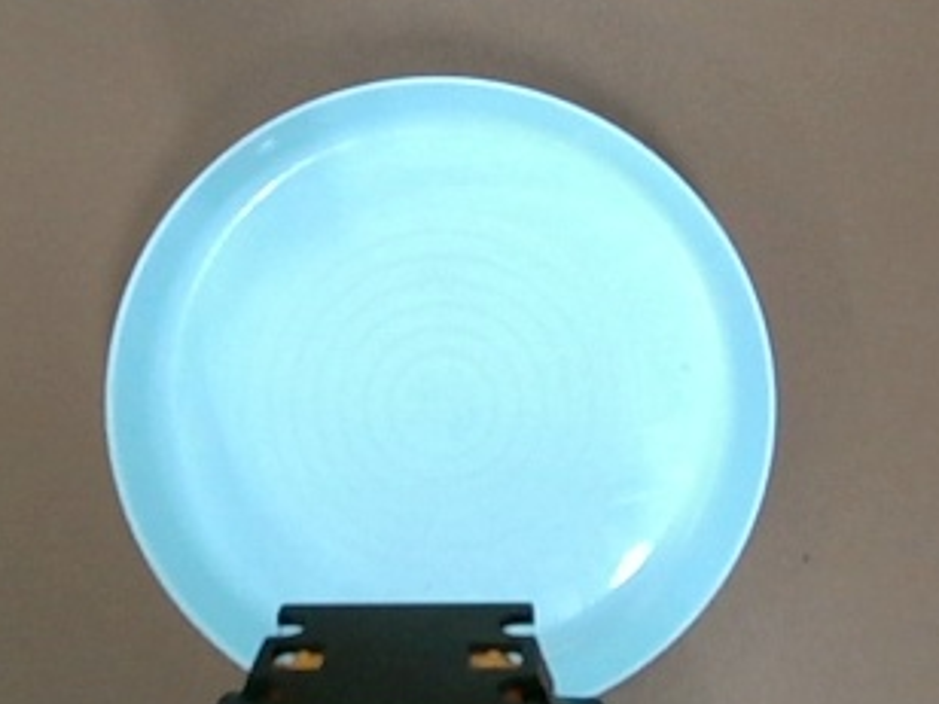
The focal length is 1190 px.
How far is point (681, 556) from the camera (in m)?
0.344
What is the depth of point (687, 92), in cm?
33.4
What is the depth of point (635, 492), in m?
0.348
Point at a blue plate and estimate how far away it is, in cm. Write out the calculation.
Location: (443, 358)
Endpoints: (110, 347), (772, 410)
Apparent size = √((772 - 110)² + (410 - 347)²) = 665 px
Real size ≈ 18.5 cm
Depth = focal length × real size / apparent size = 1190 × 18.5 / 665 = 33.1 cm
